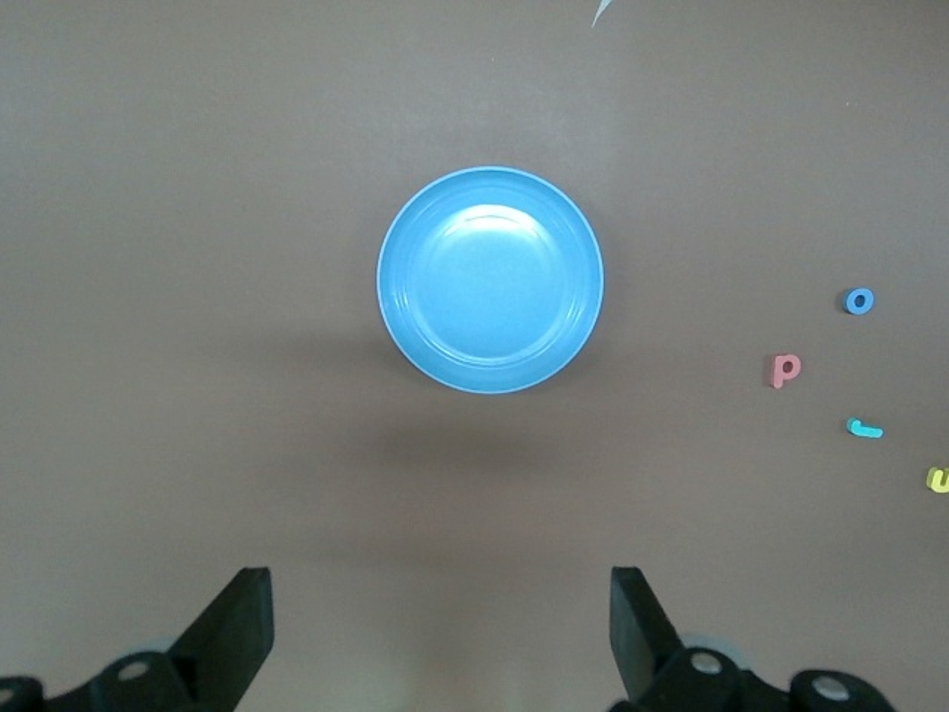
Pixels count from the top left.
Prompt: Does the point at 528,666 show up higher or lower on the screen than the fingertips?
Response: Lower.

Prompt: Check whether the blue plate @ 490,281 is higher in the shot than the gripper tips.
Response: Yes.

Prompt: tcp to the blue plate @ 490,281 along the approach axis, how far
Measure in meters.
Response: 0.366 meters.

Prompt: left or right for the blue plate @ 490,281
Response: Right.

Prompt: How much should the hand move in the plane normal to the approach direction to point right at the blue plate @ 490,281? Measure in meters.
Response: Right 0.020 meters and up 0.104 meters.

